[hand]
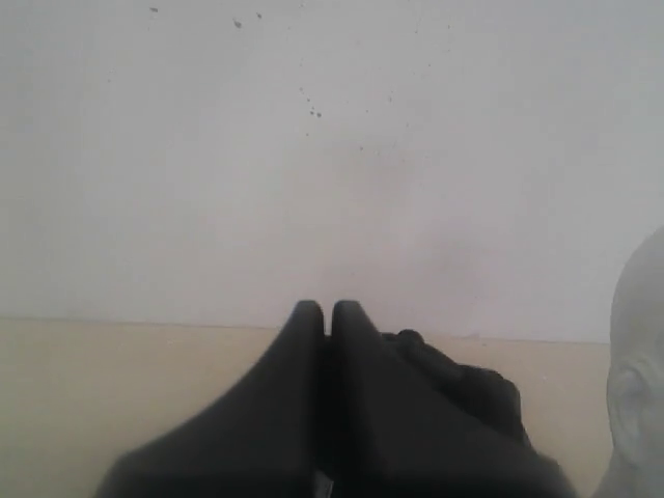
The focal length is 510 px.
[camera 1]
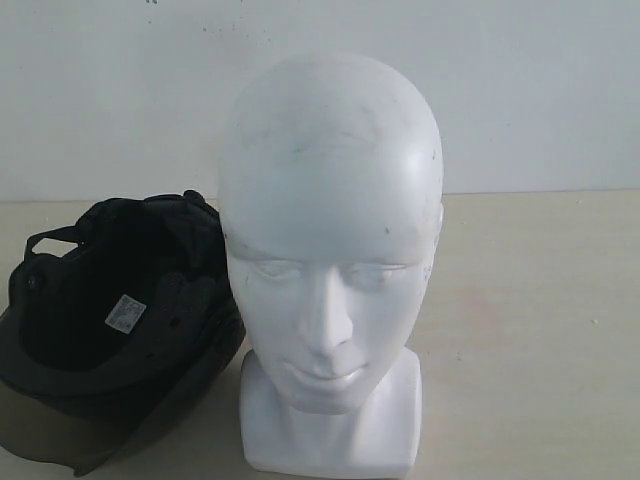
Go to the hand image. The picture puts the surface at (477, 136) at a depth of 0.661 meters.
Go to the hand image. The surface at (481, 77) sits 0.634 meters from the camera.
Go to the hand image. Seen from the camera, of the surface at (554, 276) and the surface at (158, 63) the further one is the surface at (554, 276).
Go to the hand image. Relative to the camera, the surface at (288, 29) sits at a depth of 0.592 meters.
